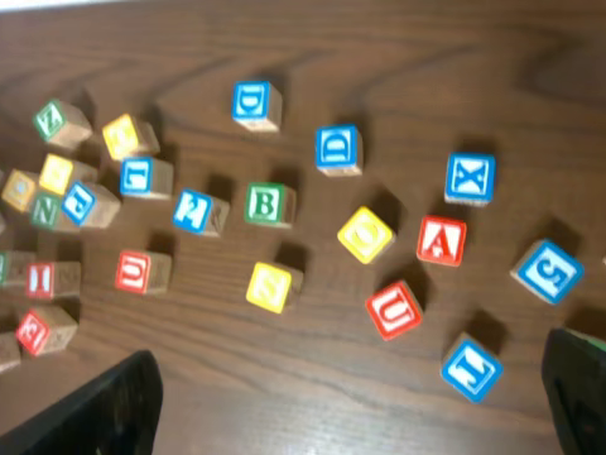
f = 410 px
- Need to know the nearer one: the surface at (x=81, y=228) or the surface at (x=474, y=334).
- the surface at (x=474, y=334)
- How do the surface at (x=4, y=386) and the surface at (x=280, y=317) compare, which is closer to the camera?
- the surface at (x=280, y=317)
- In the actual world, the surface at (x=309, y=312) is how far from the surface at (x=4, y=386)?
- 33 cm
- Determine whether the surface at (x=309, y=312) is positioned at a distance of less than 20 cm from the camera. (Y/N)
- N
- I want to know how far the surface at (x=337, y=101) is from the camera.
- 34 cm
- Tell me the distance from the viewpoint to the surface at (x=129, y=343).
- 38 cm
